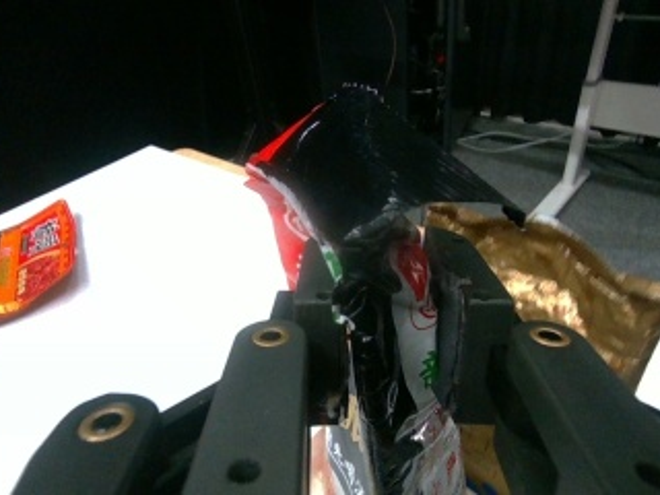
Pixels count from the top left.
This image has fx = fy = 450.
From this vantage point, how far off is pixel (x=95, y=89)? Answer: That's 124.7 cm.
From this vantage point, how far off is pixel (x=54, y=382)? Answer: That's 36.5 cm.
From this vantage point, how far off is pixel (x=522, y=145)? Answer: That's 192.0 cm.
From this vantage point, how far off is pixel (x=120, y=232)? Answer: That's 53.6 cm.
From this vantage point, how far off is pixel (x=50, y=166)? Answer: That's 120.2 cm.
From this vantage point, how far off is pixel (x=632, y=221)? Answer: That's 144.1 cm.
